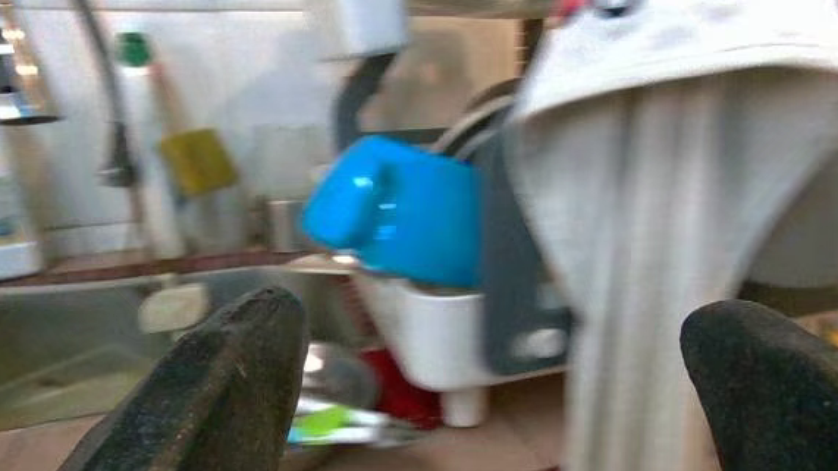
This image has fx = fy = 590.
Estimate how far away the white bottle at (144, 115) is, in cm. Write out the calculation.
Real size ≈ 24.4 cm
Edges: (131, 32), (168, 258)
Size in the image = √((168 − 131)² + (258 − 32)²) = 229 px
Depth = focal length × real size ÷ size in the image = 590 × 24.4 ÷ 229 = 62.9 cm
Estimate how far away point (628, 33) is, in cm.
22.2
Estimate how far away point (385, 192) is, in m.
0.37
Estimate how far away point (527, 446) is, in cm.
33.4
